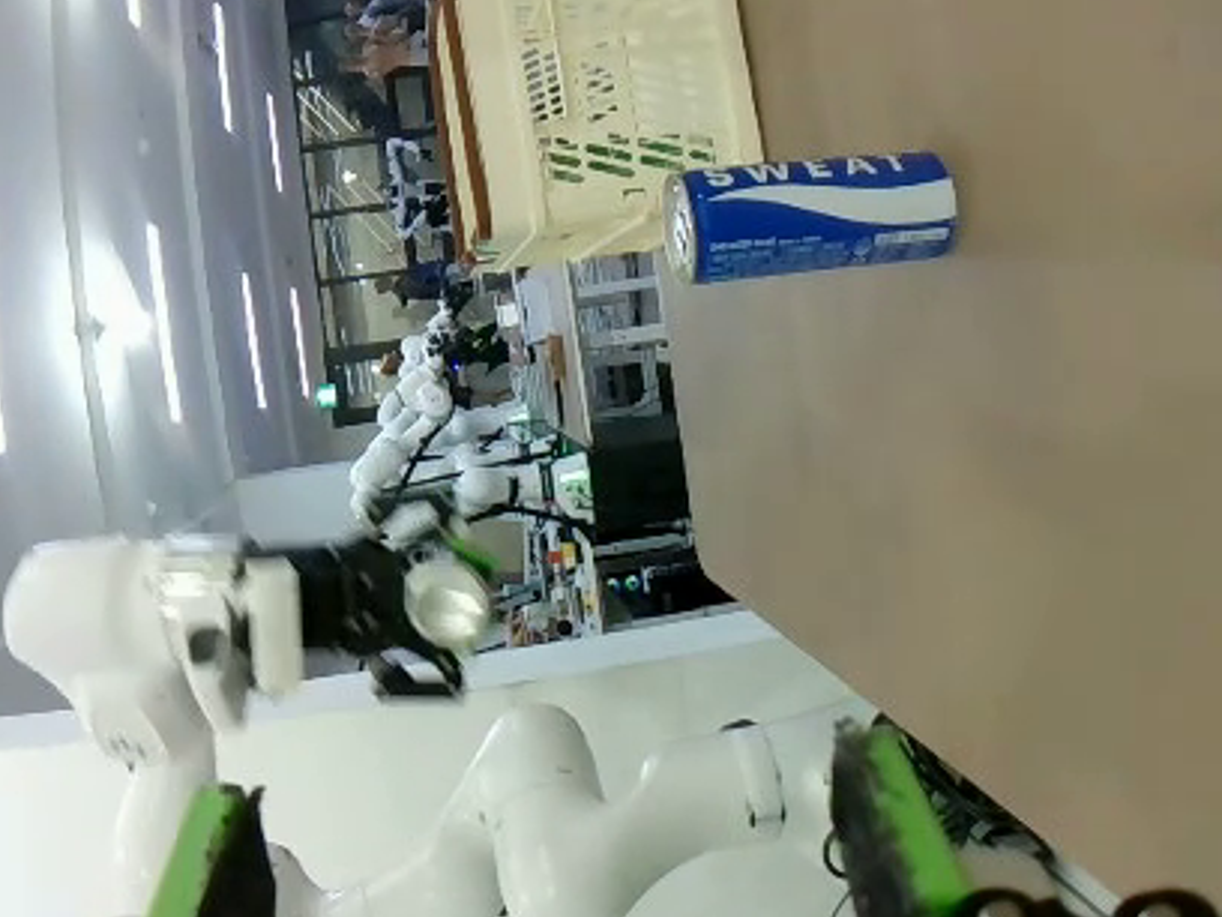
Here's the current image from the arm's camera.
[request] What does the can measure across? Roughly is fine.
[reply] 5 centimetres.
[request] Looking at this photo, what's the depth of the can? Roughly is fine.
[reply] 46 centimetres.
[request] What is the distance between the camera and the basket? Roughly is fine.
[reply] 69 centimetres.
